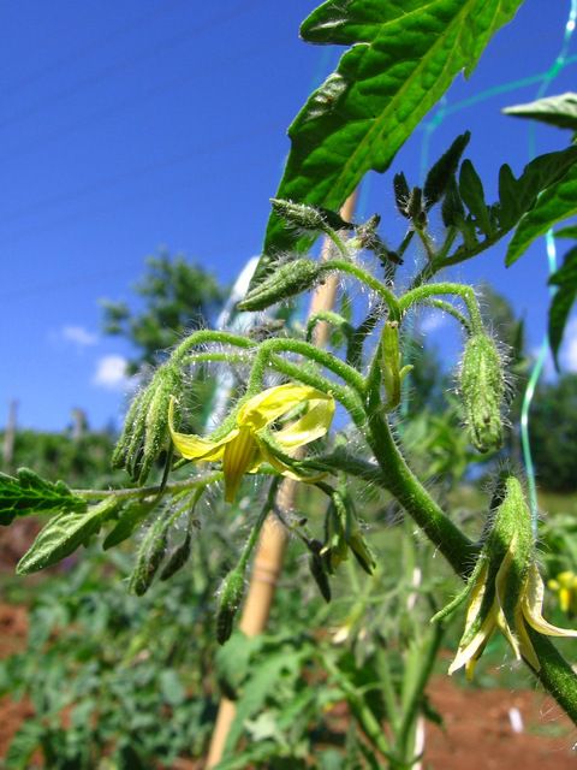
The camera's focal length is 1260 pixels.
[request] How far away from the viewer does the flower bud @ x=482, y=391 sit?
a. 31.8 centimetres b. 10.1 centimetres c. 14.8 centimetres d. 21.7 centimetres
[reply] c. 14.8 centimetres
[request] What's the distance to the green flower bud cluster @ x=148, y=424 from the camera position?
a. 15.5 centimetres b. 8.9 centimetres c. 5.1 centimetres
[reply] a. 15.5 centimetres
[request] Estimate depth: the yellow tomato flower @ x=260, y=433.
a. 8.8 centimetres b. 14.9 centimetres c. 25.5 centimetres
[reply] b. 14.9 centimetres
[request] Camera-to-hairy green stem @ x=418, y=499 range?
a. 5.0 centimetres b. 8.9 centimetres c. 15.8 centimetres d. 28.1 centimetres
[reply] c. 15.8 centimetres
[request] how far away is the hairy green stem @ x=418, y=499 from the flower bud @ x=482, y=391
a. 3.4 centimetres b. 1.8 centimetres
[reply] b. 1.8 centimetres
